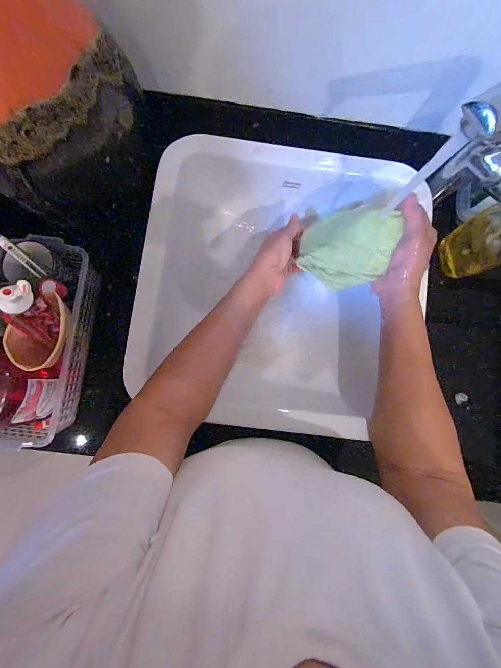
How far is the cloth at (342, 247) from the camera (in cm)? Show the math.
Edges: (299, 241), (399, 241)
Actual span: about 13.2 cm
Apparent span = 399 - 299 = 100 px
Focal length: about 300 px
Depth = focal length * actual span / apparent span = 300 * 13.2 / 100 = 39.6 cm
